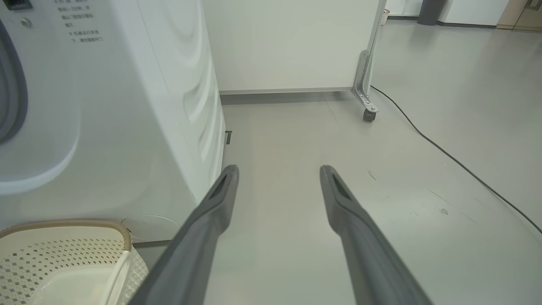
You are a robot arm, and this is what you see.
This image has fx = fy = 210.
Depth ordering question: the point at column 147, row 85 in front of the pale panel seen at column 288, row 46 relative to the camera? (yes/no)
yes
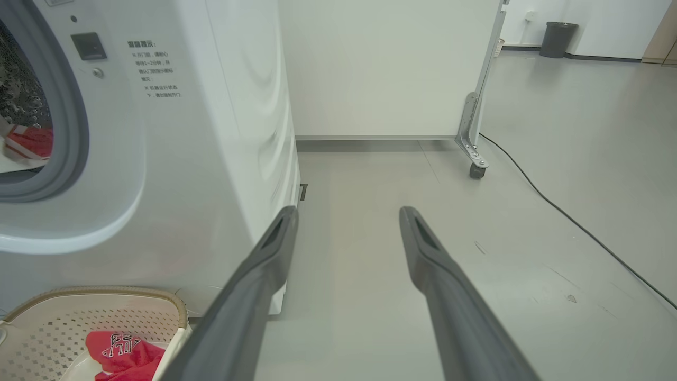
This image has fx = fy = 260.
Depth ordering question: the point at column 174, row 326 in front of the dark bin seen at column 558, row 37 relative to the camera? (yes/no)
yes
